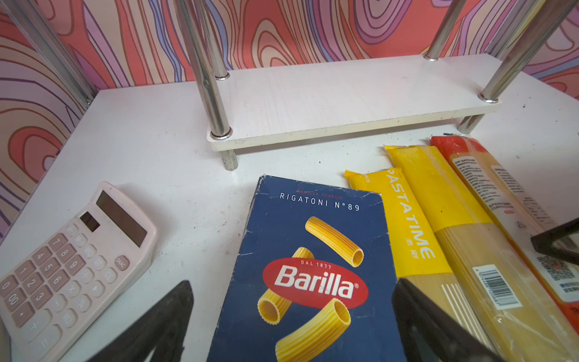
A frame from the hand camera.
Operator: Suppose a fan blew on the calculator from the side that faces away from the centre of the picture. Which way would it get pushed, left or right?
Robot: Right.
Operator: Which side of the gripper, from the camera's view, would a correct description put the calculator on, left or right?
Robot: Left.
